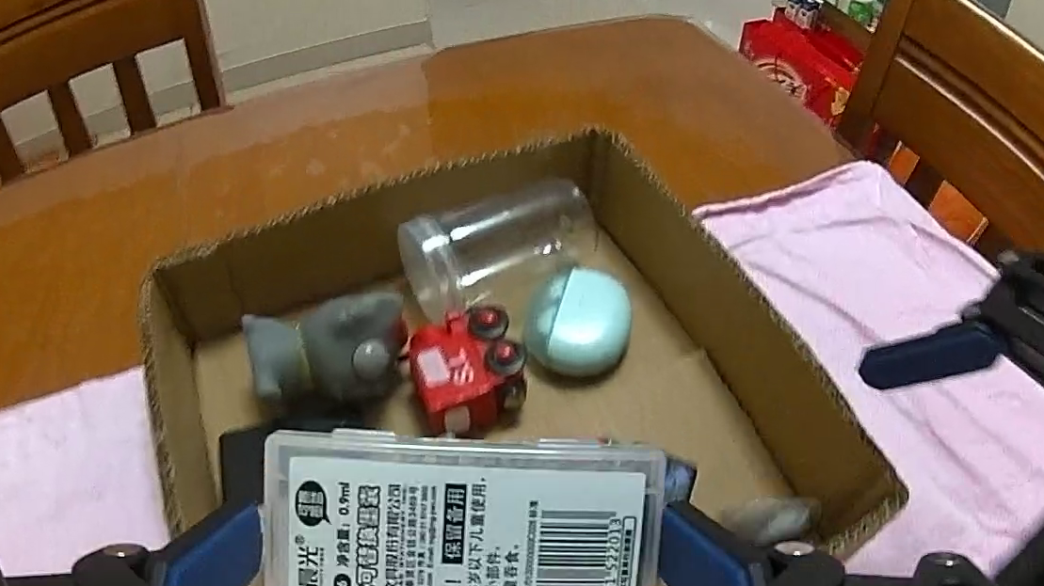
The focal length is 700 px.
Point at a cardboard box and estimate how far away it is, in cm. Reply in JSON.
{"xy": [716, 380], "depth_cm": 31.7}
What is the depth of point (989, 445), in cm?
29.9
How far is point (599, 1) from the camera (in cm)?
226.9
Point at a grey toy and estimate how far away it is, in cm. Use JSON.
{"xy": [340, 355], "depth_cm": 29.2}
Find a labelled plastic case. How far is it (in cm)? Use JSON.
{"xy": [466, 559], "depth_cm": 13.7}
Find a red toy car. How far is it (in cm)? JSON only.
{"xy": [466, 368], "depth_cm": 30.0}
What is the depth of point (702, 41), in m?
0.569
